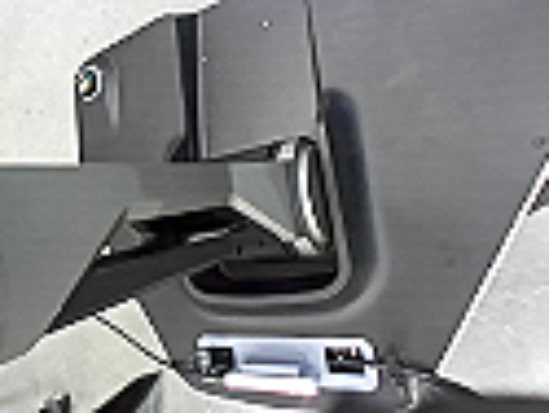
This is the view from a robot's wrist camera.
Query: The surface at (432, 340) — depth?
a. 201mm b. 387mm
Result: b
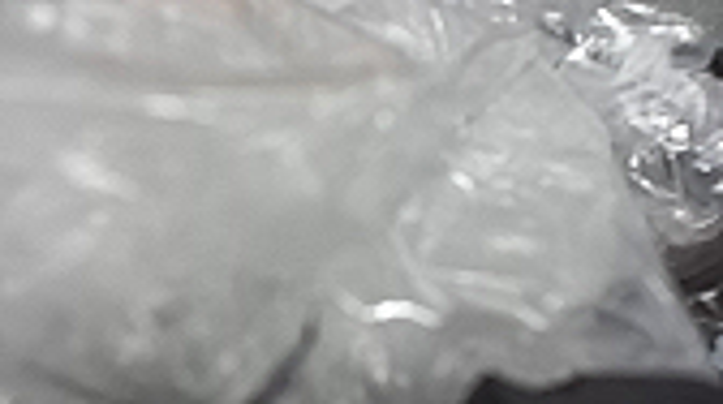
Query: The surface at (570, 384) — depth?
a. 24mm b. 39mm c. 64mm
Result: c
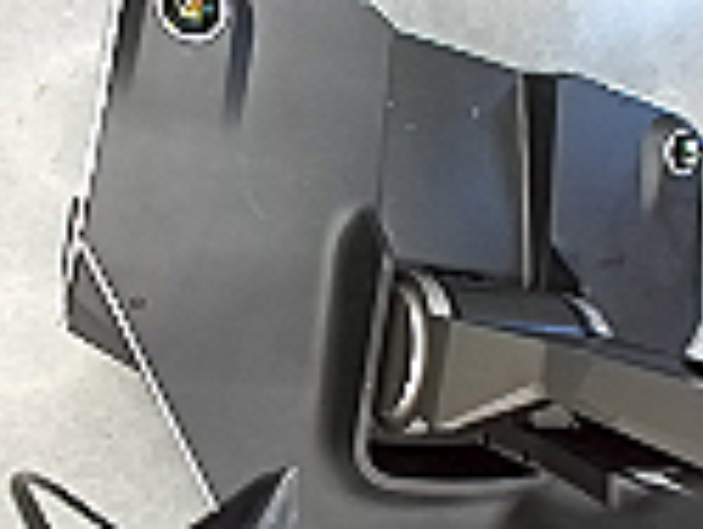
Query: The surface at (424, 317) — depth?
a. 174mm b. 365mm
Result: b
